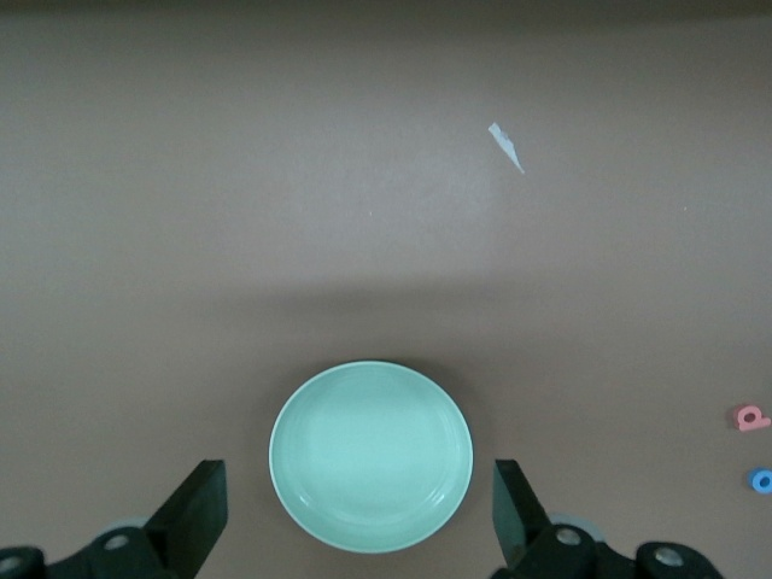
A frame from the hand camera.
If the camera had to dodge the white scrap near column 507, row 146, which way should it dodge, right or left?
Left
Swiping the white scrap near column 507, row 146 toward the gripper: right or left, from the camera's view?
Left
